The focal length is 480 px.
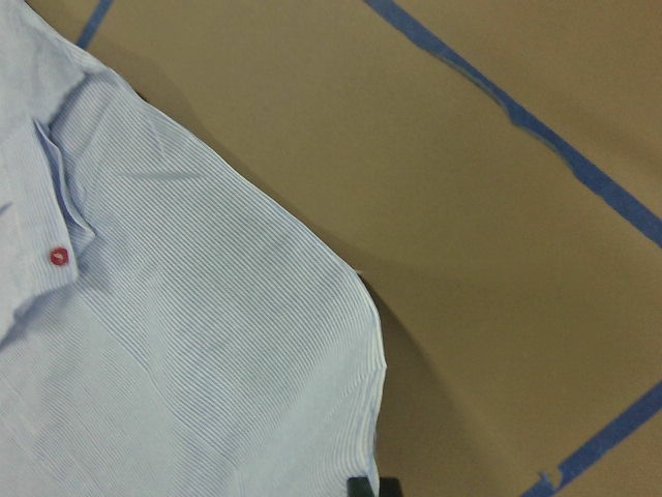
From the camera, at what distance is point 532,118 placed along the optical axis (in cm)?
24.1

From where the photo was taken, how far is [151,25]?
0.312 metres

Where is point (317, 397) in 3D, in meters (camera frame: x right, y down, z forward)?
(-0.009, 0.087, 0.279)

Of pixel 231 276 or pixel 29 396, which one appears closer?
pixel 231 276

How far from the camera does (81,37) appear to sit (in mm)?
331

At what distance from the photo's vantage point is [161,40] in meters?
0.310

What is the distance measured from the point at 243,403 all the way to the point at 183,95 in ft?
0.657

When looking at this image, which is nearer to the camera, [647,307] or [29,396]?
[647,307]

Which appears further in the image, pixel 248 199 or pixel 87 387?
pixel 87 387

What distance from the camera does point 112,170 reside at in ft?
1.071

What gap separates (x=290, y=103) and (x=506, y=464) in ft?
0.772

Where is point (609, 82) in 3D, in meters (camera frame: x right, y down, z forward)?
(0.133, -0.079, 0.228)

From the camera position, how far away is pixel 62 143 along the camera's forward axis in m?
0.339

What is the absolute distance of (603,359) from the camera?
23.8 centimetres

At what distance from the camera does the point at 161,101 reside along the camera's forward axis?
31.3 cm

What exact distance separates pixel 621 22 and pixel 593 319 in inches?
5.64

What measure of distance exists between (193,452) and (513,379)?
0.210m

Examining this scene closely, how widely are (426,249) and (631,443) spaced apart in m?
0.139

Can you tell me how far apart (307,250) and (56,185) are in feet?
0.619

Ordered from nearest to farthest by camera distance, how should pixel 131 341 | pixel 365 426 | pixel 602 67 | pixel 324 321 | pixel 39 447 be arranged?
pixel 365 426 → pixel 602 67 → pixel 324 321 → pixel 131 341 → pixel 39 447

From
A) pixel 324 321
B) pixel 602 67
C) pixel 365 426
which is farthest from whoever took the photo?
pixel 324 321

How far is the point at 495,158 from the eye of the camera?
0.248 m

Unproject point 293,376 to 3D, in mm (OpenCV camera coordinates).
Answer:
(-24, 79, 291)
